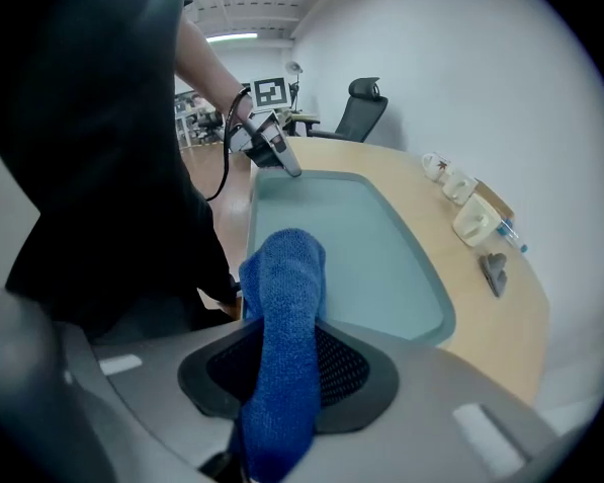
the blue cloth at (x=284, y=294) or pixel (x=221, y=221) nearer to camera
A: the blue cloth at (x=284, y=294)
B: pixel (x=221, y=221)
Answer: A
pixel (x=211, y=149) or pixel (x=353, y=244) nearer to camera
A: pixel (x=353, y=244)
B: pixel (x=211, y=149)
Answer: A
pixel (x=299, y=369) or pixel (x=312, y=221) nearer to camera
A: pixel (x=312, y=221)
B: pixel (x=299, y=369)
Answer: B
pixel (x=265, y=289) or pixel (x=237, y=208) nearer to camera
A: pixel (x=265, y=289)
B: pixel (x=237, y=208)
Answer: A
How long would a straight line from pixel (x=237, y=208) to pixel (x=265, y=289) be?
A: 1.54 m
B: 3.95 m
C: 2.47 m
Answer: A
The blue cloth at (x=284, y=294) to pixel (x=312, y=221), how far?
A: 0.24 m
B: 0.37 m
C: 0.15 m
D: 0.58 m
Answer: C
